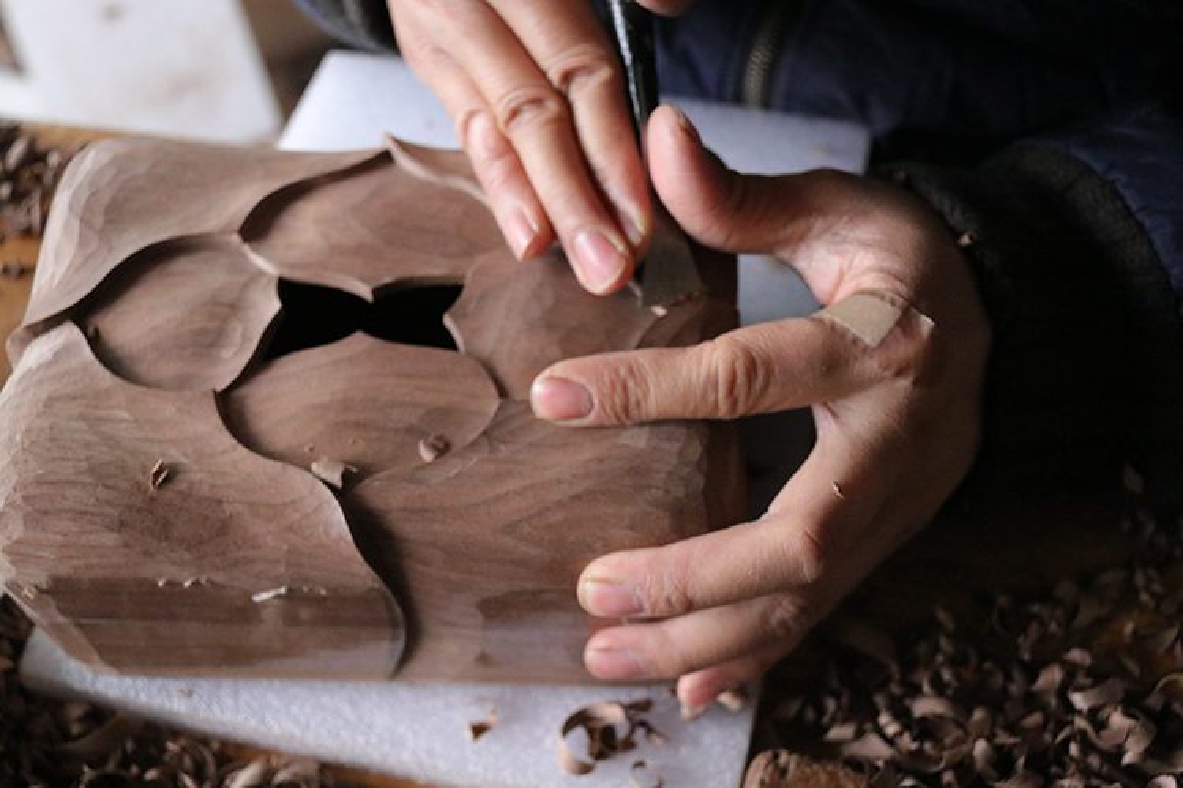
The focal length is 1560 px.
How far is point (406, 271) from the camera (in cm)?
38.0
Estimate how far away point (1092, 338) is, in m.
0.411
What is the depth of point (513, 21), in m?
0.410
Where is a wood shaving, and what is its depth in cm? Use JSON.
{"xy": [603, 733], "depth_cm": 39.0}
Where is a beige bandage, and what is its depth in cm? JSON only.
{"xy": [866, 314], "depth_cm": 37.3}
